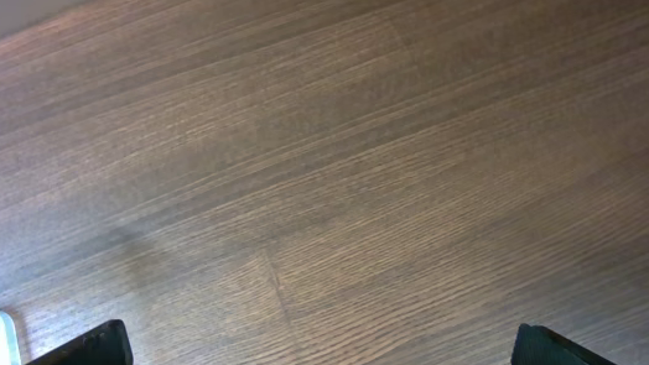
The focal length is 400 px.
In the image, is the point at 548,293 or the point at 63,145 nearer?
the point at 548,293

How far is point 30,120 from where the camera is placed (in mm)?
349

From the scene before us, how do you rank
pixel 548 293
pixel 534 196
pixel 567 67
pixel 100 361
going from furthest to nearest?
pixel 567 67 > pixel 534 196 > pixel 548 293 > pixel 100 361

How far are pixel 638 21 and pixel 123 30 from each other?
0.446 meters

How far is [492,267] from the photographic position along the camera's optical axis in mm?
280

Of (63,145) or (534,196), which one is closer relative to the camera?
(534,196)

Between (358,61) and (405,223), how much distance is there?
143 millimetres

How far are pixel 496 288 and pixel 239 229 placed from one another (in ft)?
0.623

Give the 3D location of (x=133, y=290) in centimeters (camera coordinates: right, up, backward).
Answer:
(-14.1, -8.0, -29.6)

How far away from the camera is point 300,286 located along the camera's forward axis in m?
0.287

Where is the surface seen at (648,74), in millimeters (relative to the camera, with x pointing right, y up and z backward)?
(259, 86, -315)

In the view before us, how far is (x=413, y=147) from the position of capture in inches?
12.30

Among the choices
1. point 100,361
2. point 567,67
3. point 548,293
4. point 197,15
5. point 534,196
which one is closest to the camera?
point 100,361

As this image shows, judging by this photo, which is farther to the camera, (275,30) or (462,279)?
(275,30)

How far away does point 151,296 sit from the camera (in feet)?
0.965

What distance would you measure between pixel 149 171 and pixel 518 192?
287mm

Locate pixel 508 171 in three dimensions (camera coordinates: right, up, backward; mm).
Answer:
(139, 8, -300)

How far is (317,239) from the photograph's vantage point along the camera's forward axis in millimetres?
297

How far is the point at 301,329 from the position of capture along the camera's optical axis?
0.278 meters

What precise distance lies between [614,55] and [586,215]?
0.142 m

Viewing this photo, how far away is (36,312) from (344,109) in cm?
28.0

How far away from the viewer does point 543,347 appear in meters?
0.082

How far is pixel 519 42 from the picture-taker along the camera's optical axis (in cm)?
33.4
